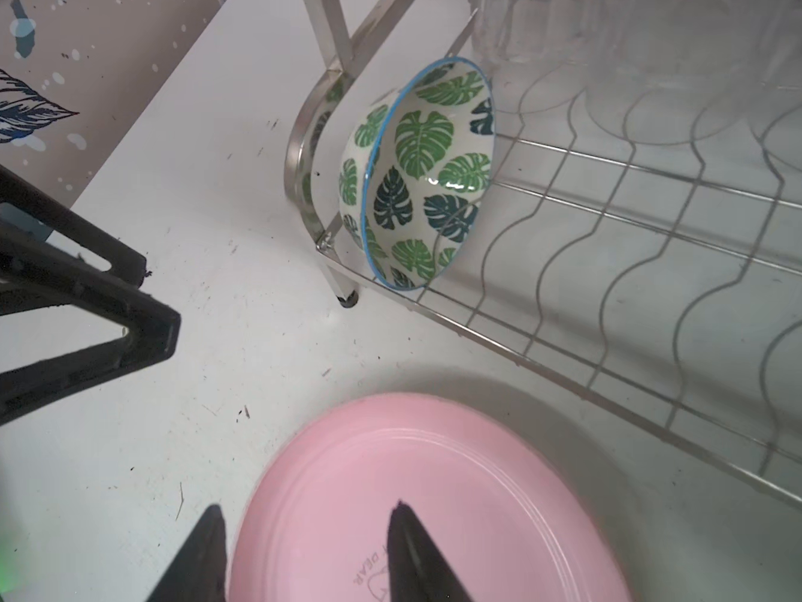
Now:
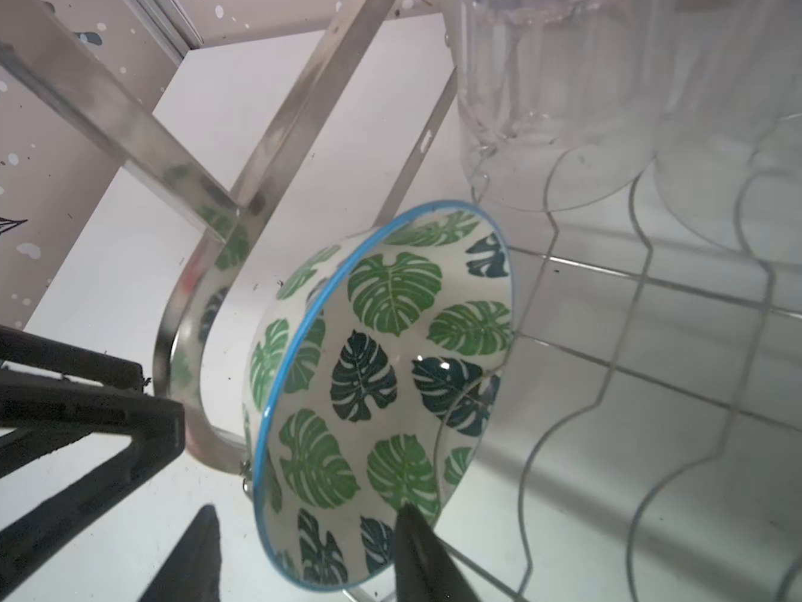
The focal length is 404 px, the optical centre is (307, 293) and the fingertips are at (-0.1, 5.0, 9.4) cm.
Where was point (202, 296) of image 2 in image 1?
[315, 117]
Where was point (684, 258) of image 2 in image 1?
[592, 140]
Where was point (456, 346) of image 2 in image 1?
[454, 185]
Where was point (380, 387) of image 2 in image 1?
[402, 211]
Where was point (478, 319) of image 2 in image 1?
[470, 167]
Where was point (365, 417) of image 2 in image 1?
[391, 227]
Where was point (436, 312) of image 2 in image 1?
[445, 162]
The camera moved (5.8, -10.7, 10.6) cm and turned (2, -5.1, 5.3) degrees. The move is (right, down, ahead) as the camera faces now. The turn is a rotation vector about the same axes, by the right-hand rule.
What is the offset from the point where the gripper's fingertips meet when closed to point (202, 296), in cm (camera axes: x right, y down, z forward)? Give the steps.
Same point in image 1: (315, 117)
Lens distortion: small, but non-square pixels can throw off triangulation
Depth ≈ 13.1 cm
Right of the camera = (x - centre x) * depth / focal length = (202 - 307) * 13.1 / 404 = -3.4 cm
Down from the camera = (y - centre y) * depth / focal length = (296 - 293) * 13.1 / 404 = 0.1 cm
Offset = (right, down, depth) - fingertips = (-3.4, 0.1, 13.1) - (-0.1, 5.0, 9.4) = (-3.3, -4.9, 3.7) cm
Between the fingers? no
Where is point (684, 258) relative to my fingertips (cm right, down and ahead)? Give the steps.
Same point in image 1: (592, 140)
Lens distortion: small, but non-square pixels can throw off triangulation
Depth ≈ 19.2 cm
Right of the camera = (x - centre x) * depth / focal length = (684 - 307) * 19.2 / 404 = 17.9 cm
Down from the camera = (y - centre y) * depth / focal length = (258 - 293) * 19.2 / 404 = -1.7 cm
Offset = (right, down, depth) - fingertips = (17.9, -1.7, 19.2) - (-0.1, 5.0, 9.4) = (18.0, -6.7, 9.8) cm
Between the fingers? no
